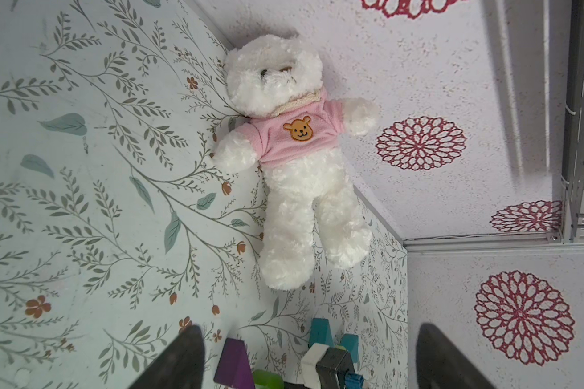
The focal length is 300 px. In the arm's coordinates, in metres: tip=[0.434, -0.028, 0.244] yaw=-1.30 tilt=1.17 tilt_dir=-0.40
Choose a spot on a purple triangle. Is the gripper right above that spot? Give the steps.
Purple triangle: pixel (233, 374)
Going straight down, the gripper lands at: (51, 305)
Error right in the picture ~ -0.029 m (measured in the arm's xy plane; from this camera angle, the point appears right of the landing spot)
Error up in the picture ~ -0.004 m
Picture right, in the arm's axes = (cos(yaw), sin(yaw)) = (cos(-1.30), sin(-1.30)) = (0.267, -0.964)
Picture up, in the arm's axes = (-sin(yaw), cos(yaw)) = (0.964, 0.267)
Move = error right * picture right + error up * picture up = -0.029 * (0.267, -0.964) + (-0.004) * (0.964, 0.267) = (-0.012, 0.027) m
Goal = tip + move = (0.434, -0.028) + (-0.012, 0.027) = (0.422, -0.001) m
Length of the move = sqrt((-0.012)**2 + 0.027**2) = 0.030 m
Lined up (within 0.02 m)? 0.030 >= 0.02, so no
